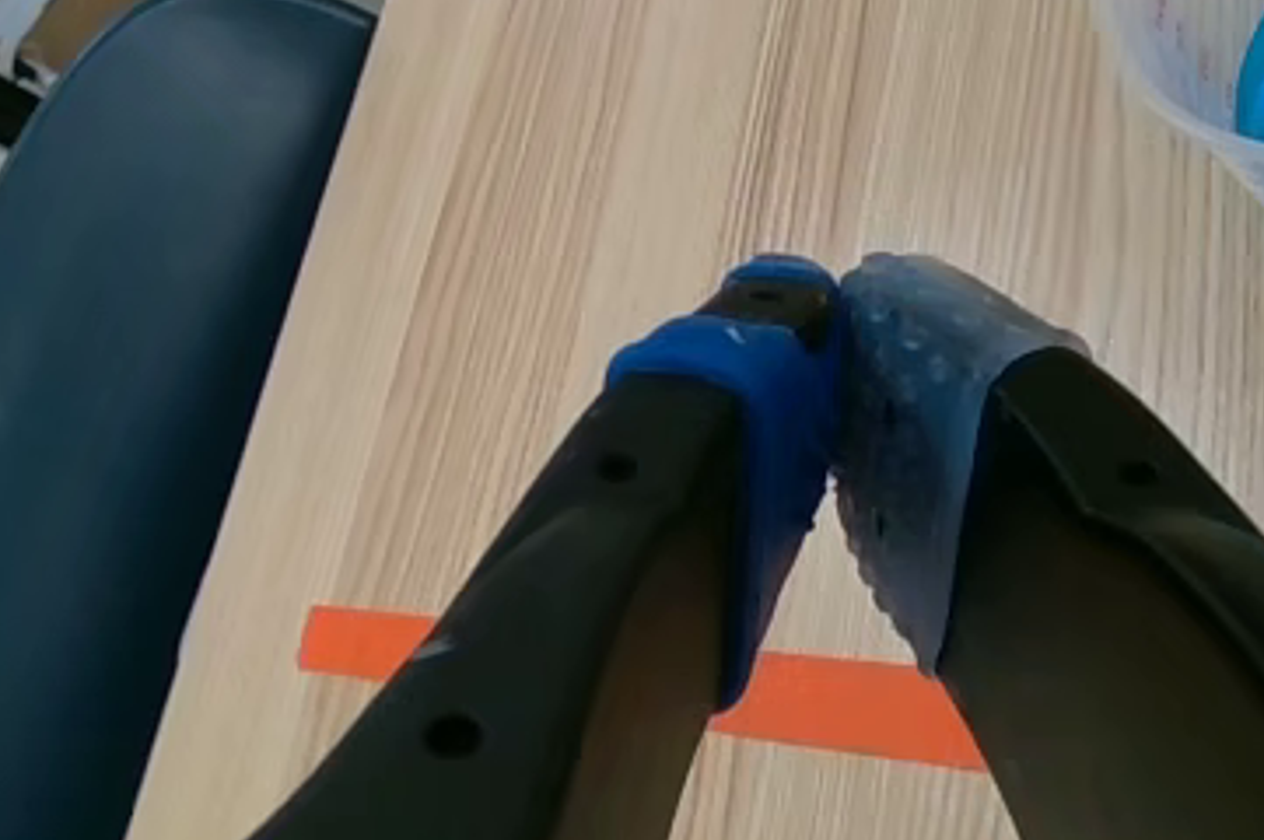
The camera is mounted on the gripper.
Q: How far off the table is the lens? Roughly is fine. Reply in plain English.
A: The camera is at 0.26 meters.
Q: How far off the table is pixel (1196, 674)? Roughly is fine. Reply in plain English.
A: It's 0.18 meters up.
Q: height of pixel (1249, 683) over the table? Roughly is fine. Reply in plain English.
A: It's 0.19 meters up.
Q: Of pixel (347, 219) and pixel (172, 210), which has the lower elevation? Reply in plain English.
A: It's pixel (347, 219).
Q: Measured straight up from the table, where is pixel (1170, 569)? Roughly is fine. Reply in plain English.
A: It's 0.19 meters up.
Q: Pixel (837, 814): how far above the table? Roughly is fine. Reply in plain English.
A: It's 0.00 meters up.
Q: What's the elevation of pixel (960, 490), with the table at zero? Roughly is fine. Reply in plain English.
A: It's 0.17 meters up.
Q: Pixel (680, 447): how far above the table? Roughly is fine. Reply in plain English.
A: Its height is 0.19 meters.
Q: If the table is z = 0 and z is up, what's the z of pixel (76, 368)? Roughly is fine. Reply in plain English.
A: Its height is 0.03 meters.
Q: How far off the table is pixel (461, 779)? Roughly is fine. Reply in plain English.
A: Its height is 0.22 meters.
